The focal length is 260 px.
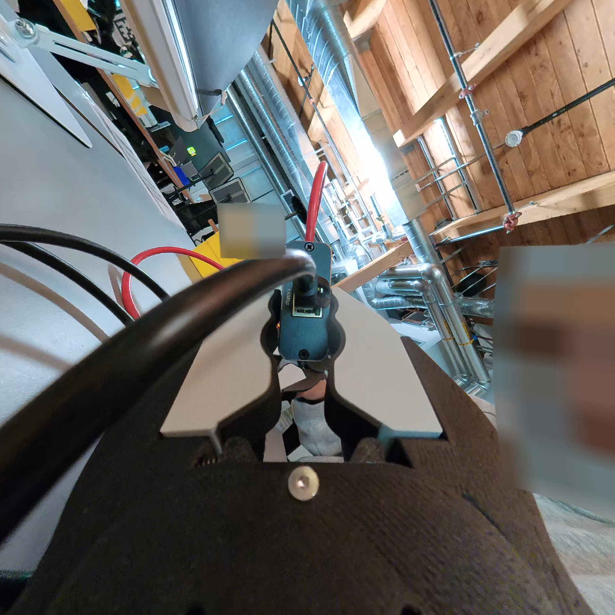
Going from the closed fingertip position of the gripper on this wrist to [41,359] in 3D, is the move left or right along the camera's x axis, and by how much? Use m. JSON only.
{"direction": "left", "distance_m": 0.104}

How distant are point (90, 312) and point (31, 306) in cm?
3.5

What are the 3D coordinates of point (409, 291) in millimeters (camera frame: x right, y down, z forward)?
(1306, -211, 3293)

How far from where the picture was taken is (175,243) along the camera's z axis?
20.20 inches

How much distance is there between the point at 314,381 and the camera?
13.53 inches

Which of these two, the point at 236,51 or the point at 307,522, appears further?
the point at 236,51

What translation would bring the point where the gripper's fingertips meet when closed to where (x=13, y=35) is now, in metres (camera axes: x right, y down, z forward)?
(-0.320, -0.288, 0.138)

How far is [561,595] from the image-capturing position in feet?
0.132

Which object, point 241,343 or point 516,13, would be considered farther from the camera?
point 516,13

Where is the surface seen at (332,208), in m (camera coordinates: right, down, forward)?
(0.482, -1.878, 4.888)

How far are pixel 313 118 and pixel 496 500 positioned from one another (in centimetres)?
533.9

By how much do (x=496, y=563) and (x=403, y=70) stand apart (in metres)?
4.003

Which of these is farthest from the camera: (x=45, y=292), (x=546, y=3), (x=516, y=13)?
(x=516, y=13)

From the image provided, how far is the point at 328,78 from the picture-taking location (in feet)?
8.817

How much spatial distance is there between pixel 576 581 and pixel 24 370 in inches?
17.03

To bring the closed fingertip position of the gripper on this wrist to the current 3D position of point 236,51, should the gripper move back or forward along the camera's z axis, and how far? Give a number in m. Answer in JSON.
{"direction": "forward", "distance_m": 0.228}

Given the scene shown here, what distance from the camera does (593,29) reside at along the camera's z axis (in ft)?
5.322

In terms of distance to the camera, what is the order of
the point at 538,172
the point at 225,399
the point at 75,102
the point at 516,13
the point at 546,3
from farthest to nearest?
the point at 538,172
the point at 516,13
the point at 546,3
the point at 75,102
the point at 225,399

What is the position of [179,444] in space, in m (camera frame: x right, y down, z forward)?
(-0.030, 0.032, 0.060)

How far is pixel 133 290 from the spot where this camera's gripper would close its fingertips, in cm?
16.1

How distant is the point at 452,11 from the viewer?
2190mm

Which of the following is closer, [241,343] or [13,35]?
[241,343]

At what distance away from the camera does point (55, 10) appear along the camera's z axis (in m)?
1.582

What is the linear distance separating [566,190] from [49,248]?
9.876 ft

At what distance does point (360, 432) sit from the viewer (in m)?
0.068

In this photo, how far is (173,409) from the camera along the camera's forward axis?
68 mm

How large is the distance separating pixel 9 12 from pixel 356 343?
66.4cm
